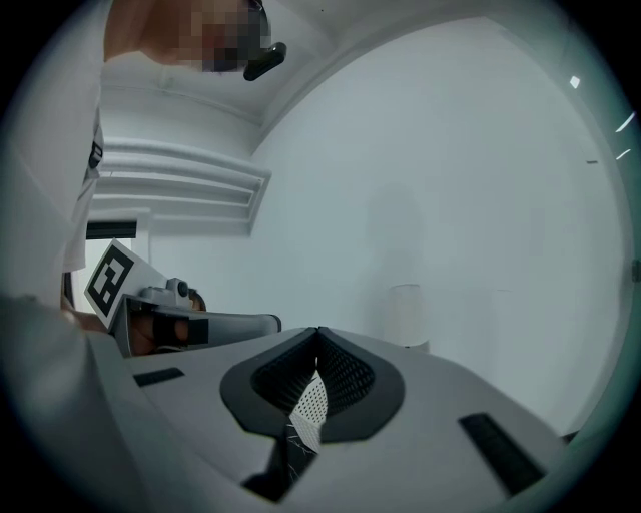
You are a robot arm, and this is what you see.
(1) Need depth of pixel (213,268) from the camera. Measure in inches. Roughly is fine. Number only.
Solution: 47
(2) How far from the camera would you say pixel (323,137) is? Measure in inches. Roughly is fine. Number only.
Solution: 31
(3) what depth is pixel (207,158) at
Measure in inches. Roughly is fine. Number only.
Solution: 32
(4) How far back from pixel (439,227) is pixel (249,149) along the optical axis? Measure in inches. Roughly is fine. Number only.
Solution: 39
